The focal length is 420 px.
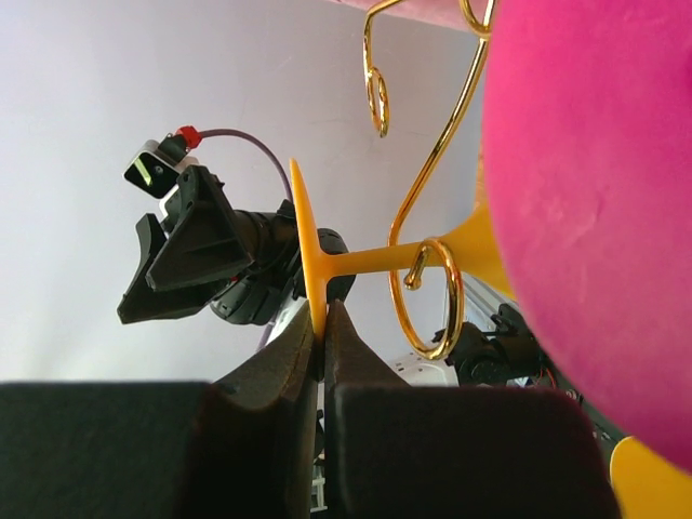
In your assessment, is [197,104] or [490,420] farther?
[197,104]

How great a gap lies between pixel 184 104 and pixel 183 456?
0.74 metres

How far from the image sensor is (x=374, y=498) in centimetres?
2.8

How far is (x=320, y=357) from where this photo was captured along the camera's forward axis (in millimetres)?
119

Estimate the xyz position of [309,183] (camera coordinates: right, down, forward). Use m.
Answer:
(-0.061, -0.135, 0.772)

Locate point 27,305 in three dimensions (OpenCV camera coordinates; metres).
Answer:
(-0.572, 0.088, 0.755)

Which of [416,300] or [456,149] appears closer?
[456,149]

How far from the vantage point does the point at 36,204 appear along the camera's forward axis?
2.265ft

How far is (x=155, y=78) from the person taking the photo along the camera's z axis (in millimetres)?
655

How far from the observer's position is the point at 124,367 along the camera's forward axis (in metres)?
0.84

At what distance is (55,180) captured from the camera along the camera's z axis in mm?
681

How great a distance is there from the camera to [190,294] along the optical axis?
0.36m

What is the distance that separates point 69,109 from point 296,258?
0.48 meters

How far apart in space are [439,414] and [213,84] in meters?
0.74

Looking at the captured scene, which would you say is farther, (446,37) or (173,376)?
(173,376)

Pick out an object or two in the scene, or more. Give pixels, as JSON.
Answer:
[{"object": "pink bowl", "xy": [585, 194]}]

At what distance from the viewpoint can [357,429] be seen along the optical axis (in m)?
0.03

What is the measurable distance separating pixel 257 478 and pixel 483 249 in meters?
0.11
